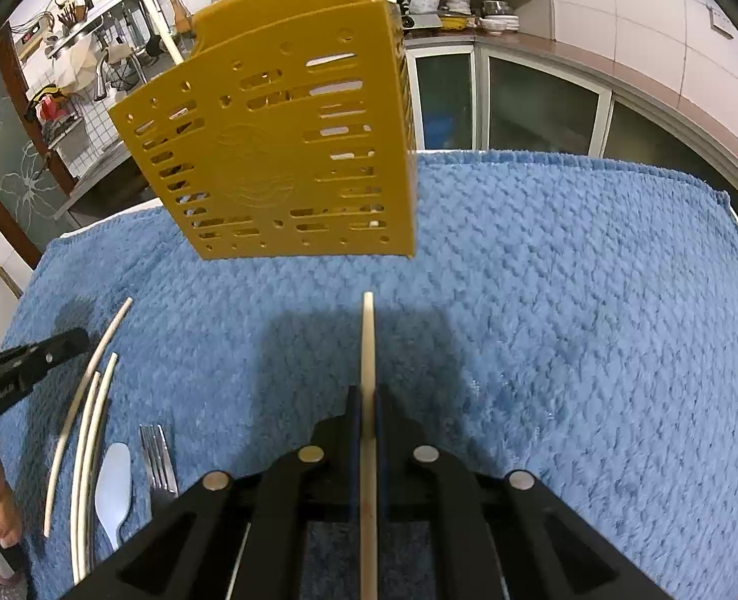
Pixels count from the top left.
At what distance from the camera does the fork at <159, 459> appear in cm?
11.6 cm
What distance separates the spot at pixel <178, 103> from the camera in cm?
10.1 cm
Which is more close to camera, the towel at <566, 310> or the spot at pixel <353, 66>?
the spot at pixel <353, 66>
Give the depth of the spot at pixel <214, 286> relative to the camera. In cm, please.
18.2 cm
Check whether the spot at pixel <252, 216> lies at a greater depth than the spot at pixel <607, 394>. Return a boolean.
true
